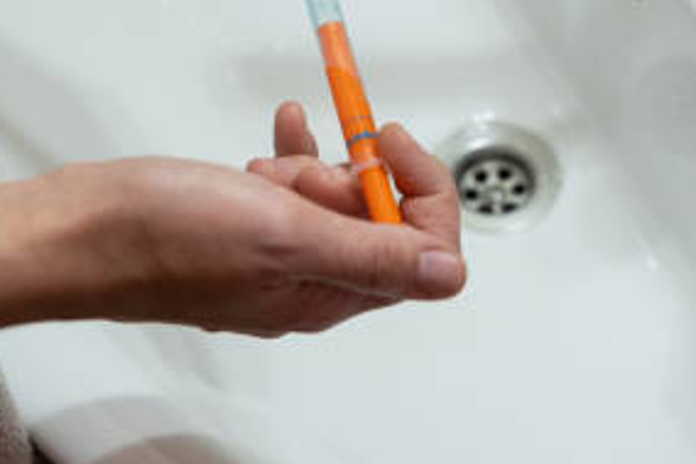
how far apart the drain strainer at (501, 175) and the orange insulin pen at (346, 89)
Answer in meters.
Best guess: 0.235 m.
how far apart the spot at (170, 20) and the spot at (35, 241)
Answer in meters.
Best guess: 0.346 m.
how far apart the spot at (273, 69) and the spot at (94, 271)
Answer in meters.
Best guess: 0.336 m.
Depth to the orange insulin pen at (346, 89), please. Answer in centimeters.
Approximately 65.7 cm.
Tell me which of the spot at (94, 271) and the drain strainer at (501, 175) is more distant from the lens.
the drain strainer at (501, 175)
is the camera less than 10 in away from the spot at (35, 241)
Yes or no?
no
